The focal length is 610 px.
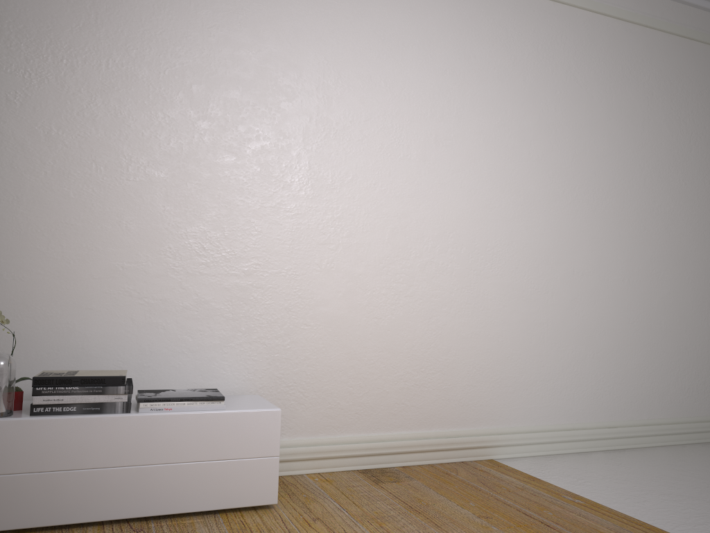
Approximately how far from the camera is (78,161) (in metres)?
2.85

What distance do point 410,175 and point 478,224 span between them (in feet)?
1.71

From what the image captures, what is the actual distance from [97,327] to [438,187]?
6.45 ft

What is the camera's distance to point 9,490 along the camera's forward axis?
223cm

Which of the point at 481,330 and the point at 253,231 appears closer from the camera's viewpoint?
the point at 253,231

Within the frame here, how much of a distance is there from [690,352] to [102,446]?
12.5 feet

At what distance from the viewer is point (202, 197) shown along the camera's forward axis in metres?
3.06

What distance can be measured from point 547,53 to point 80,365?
3276 millimetres

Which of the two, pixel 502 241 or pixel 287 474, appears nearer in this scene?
pixel 287 474

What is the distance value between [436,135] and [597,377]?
1879 mm

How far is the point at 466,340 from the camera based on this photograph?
3.62 m

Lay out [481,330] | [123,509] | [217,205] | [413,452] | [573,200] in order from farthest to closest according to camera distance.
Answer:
1. [573,200]
2. [481,330]
3. [413,452]
4. [217,205]
5. [123,509]

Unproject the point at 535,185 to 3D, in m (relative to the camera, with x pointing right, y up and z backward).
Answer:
(0.99, 0.51, -3.88)

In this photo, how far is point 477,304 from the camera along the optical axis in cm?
366

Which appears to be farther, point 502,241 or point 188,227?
point 502,241

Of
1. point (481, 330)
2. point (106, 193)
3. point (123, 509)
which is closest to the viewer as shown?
point (123, 509)

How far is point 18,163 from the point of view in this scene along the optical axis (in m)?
2.75

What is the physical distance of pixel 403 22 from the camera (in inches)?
140

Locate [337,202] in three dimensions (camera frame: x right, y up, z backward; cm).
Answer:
(-23, 35, -335)

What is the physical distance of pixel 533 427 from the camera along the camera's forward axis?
376 cm

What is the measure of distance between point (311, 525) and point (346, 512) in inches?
8.2

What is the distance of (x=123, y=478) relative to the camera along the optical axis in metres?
2.38

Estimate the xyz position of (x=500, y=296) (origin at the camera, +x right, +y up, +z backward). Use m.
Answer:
(0.74, -0.18, -3.73)
